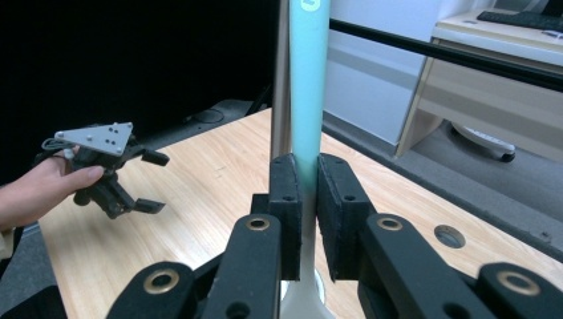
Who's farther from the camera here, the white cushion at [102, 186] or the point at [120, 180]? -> I don't see any white cushion in this image.
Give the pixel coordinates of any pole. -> [282, 80]
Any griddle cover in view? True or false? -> false
